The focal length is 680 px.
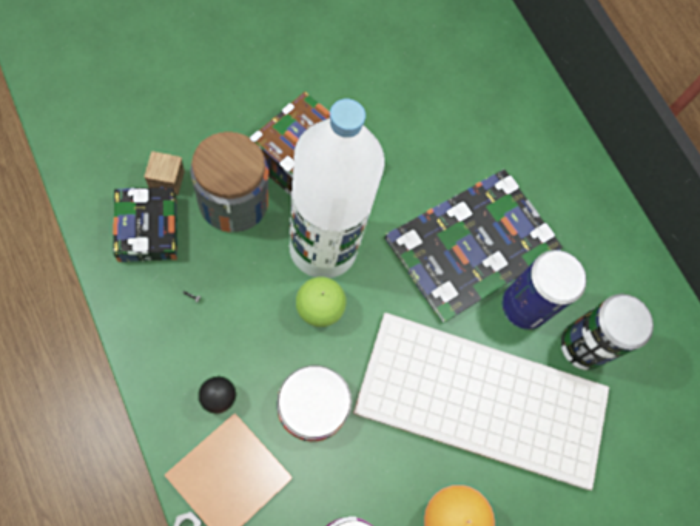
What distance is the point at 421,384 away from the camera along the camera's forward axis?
0.824 m

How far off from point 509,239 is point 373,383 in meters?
0.271

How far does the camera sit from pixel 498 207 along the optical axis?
925 mm

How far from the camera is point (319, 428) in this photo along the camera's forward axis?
77.6 cm

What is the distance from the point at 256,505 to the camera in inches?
30.21

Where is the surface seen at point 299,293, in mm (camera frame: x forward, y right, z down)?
(822, -59, 37)

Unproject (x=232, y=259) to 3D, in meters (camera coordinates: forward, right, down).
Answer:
(0.873, -0.148, -0.004)

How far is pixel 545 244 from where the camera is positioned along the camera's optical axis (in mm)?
912

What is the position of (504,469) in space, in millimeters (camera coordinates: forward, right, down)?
(815, 187, 250)

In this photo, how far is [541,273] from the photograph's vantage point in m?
0.777

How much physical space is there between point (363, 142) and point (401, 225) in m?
0.281

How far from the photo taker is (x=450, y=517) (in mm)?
724

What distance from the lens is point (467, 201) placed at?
0.923 meters

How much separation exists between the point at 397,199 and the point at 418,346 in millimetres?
209

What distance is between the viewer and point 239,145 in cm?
81.0
